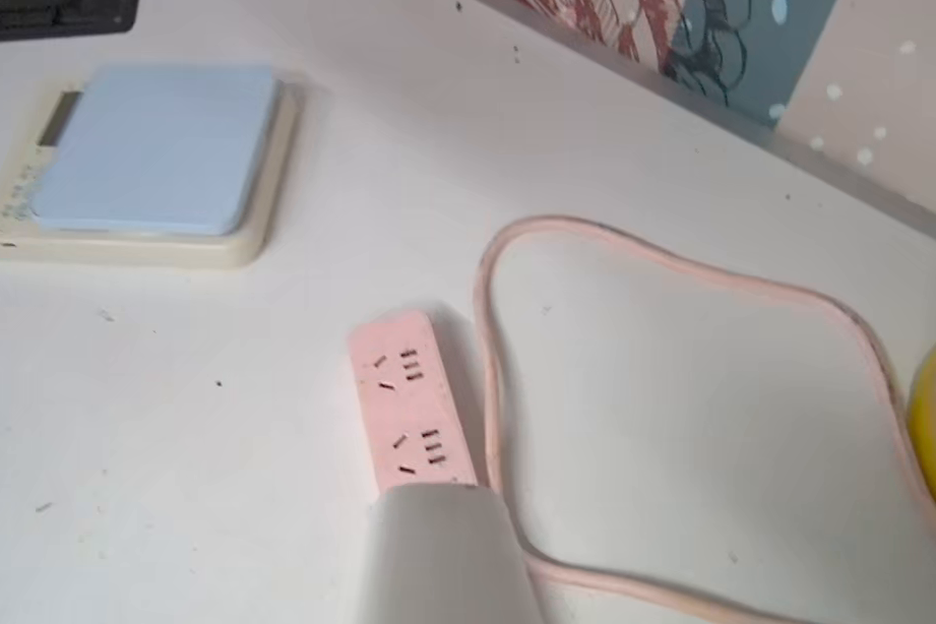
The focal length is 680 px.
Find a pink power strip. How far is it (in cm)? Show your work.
Position in the image: (410, 417)
Edge pixels: (363, 420), (453, 394)
Size in the image = √((453 - 363)² + (420 - 394)²) = 94 px
True size ≈ 4.4 cm
Depth = focal length · true size / size in the image = 680 · 4.4 / 94 = 31.8 cm
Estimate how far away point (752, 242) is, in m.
0.389
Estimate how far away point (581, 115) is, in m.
0.445
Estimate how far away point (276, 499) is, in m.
0.338
